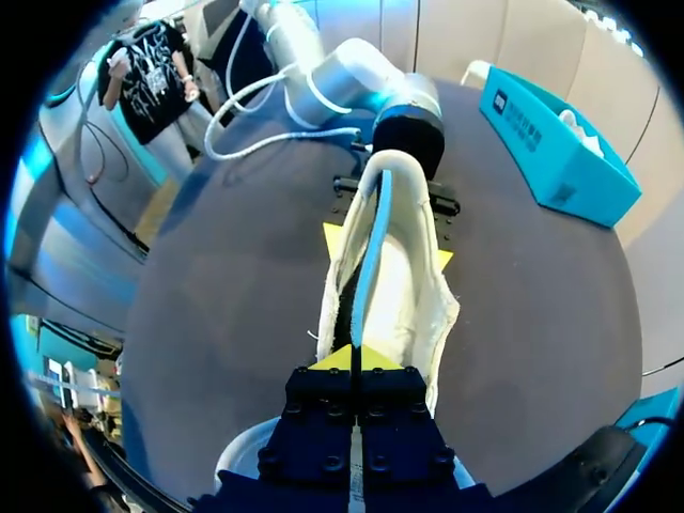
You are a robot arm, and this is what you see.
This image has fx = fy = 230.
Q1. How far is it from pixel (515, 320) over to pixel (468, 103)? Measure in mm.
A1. approx. 581 mm

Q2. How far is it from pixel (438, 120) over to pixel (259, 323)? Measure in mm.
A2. approx. 268 mm

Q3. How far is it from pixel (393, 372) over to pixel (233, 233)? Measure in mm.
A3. approx. 263 mm

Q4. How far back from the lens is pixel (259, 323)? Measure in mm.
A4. approx. 209 mm

